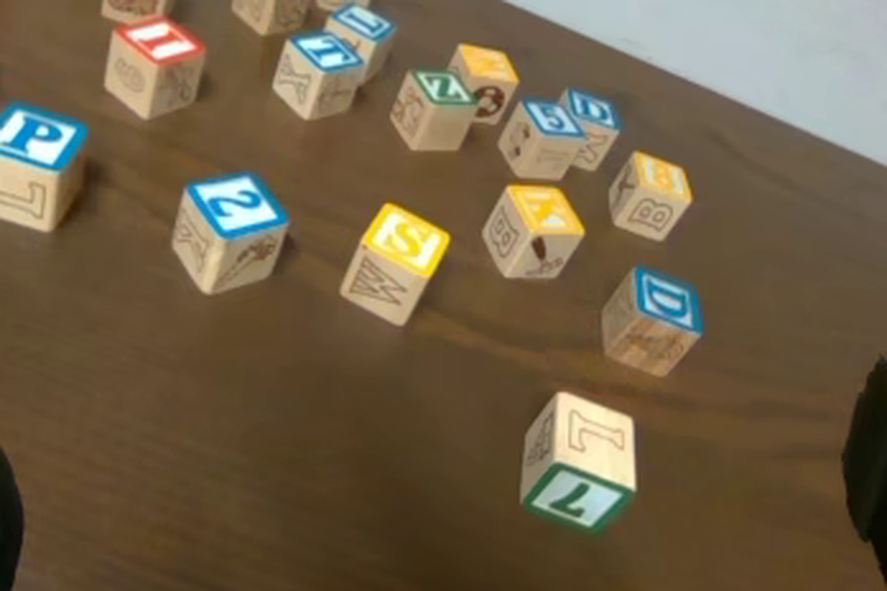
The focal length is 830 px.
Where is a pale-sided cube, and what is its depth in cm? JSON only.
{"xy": [233, 215], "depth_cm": 29.8}
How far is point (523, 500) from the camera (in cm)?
28.9
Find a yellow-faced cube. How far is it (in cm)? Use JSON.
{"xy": [403, 245], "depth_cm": 31.9}
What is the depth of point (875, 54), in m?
0.58
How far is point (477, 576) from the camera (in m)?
0.26
